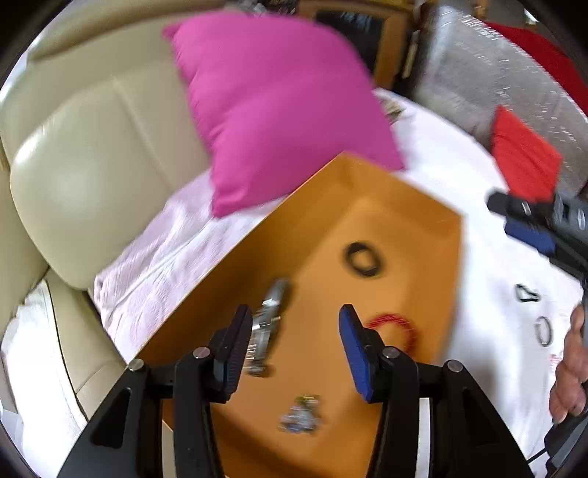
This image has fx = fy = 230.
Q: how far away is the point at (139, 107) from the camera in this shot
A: About 8.6 inches.
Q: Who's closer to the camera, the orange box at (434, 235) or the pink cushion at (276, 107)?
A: The pink cushion, by the look of it.
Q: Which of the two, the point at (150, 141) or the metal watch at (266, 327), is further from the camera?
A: The point at (150, 141) is farther.
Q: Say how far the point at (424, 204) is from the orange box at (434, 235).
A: Just about 2.0 inches.
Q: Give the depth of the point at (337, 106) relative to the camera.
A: The camera is 10.8 inches from the point at (337, 106).
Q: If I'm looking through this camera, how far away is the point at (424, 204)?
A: 10.4 inches from the camera.
